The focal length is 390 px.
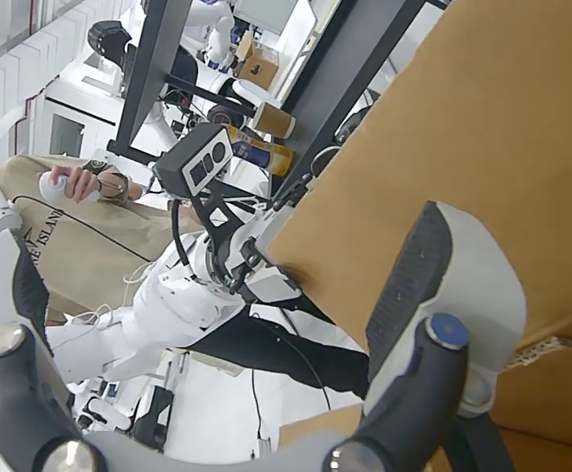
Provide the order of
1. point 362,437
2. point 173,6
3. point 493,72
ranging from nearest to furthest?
point 362,437 < point 493,72 < point 173,6

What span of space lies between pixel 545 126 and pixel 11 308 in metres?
0.18

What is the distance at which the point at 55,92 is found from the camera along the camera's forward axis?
463.3cm

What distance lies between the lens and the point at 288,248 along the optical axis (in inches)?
9.36

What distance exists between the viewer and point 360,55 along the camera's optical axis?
0.63m

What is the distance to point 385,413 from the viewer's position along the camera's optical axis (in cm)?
6.8

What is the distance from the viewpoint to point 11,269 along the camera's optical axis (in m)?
0.09

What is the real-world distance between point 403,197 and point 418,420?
0.13 m

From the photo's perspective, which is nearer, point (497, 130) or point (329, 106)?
point (497, 130)

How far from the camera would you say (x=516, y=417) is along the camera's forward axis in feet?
0.81

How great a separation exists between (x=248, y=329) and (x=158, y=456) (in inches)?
40.43

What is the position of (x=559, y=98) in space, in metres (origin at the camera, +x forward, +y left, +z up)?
(0.141, -0.095, 0.047)

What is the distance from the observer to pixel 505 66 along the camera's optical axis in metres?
0.14

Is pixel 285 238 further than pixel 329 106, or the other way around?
pixel 329 106

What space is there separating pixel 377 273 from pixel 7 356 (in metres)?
0.18

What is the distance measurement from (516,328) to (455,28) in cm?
11.2

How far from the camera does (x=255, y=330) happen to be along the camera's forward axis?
1.07 meters

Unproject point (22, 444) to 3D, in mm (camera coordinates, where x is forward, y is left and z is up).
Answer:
(59, 41, -33)

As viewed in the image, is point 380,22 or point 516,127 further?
point 380,22

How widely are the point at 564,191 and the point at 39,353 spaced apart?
0.581 feet

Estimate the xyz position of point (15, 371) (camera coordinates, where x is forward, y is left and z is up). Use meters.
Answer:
(0.067, 0.049, -0.025)

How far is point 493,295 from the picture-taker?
0.280 ft

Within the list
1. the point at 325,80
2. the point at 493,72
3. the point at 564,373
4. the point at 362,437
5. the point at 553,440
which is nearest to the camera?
the point at 362,437
